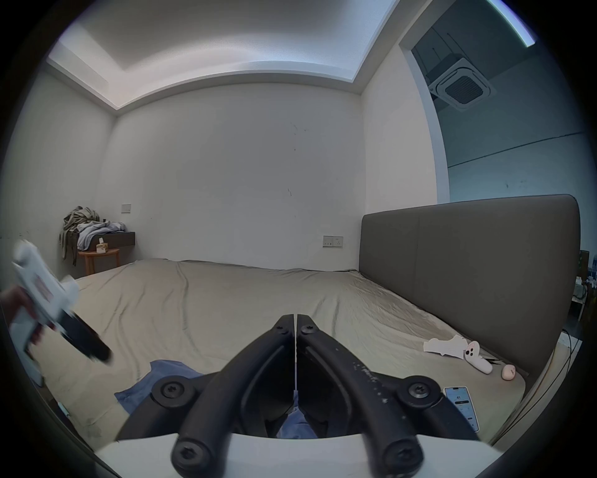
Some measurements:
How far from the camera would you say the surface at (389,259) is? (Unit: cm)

100.8 cm

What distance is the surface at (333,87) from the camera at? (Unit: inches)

54.8 in

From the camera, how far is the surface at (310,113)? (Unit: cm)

141.9 cm

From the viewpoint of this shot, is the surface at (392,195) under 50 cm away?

no

